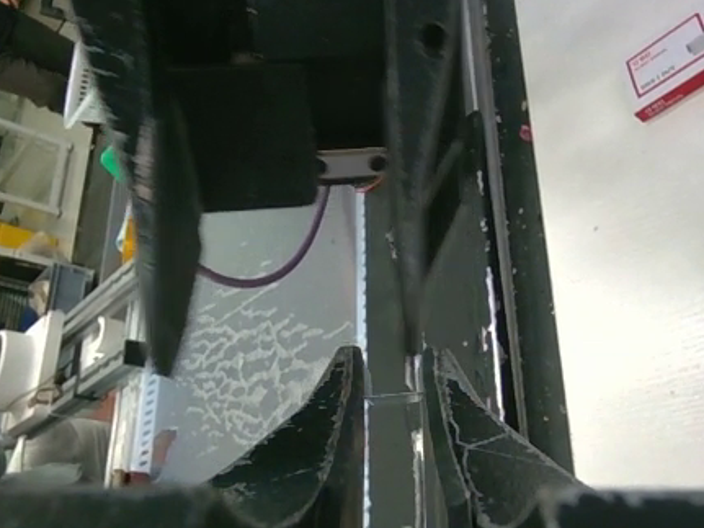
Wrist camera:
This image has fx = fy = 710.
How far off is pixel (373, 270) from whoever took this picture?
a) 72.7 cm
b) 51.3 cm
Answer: b
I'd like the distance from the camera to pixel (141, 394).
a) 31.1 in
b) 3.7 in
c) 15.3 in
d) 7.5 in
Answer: a
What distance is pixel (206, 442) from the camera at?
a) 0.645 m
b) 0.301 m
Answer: a
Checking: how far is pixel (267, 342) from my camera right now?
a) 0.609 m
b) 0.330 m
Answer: a
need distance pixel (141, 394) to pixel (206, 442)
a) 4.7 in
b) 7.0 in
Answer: b
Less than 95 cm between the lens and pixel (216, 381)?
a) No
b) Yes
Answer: b
